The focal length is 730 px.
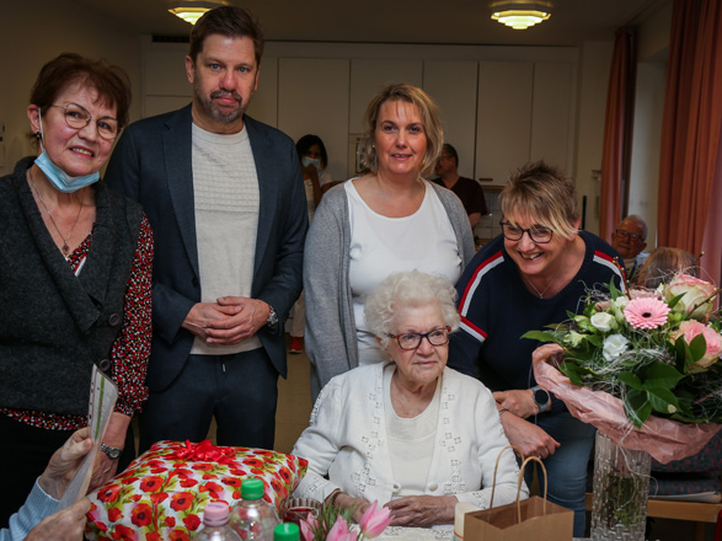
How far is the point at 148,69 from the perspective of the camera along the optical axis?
7.71m

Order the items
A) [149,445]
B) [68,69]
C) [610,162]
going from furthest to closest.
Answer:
1. [610,162]
2. [149,445]
3. [68,69]

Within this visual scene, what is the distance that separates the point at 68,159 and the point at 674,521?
3007 mm

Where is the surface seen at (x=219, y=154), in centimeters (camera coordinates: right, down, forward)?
(-42, -34, 216)

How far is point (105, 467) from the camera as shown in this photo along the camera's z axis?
1.77 m

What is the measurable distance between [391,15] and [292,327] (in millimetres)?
2910

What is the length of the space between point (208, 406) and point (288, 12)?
4.76 meters

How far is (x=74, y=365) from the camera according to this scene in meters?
1.72

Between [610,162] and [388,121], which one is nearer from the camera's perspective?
[388,121]

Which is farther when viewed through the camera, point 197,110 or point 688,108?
point 688,108

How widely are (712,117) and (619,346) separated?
9.60 feet

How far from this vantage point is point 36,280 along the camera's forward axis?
5.48 ft

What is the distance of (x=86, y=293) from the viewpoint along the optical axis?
1.70 meters

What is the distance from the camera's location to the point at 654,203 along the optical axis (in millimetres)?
6070

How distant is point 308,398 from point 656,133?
361 centimetres

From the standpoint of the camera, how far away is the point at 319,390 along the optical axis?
2290 mm

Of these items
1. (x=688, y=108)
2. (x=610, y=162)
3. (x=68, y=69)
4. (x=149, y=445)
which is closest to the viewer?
(x=68, y=69)

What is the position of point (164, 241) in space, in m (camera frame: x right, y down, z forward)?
(-0.56, -0.08, 2.09)

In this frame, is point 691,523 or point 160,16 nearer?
point 691,523

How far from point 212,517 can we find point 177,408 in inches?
44.4

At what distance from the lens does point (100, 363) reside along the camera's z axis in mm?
1761

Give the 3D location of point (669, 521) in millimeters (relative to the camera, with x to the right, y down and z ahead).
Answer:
(1414, 1152, 3299)

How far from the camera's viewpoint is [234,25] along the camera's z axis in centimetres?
207
